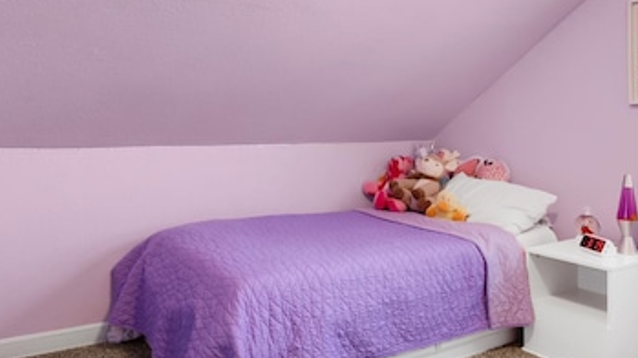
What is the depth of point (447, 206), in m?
3.139
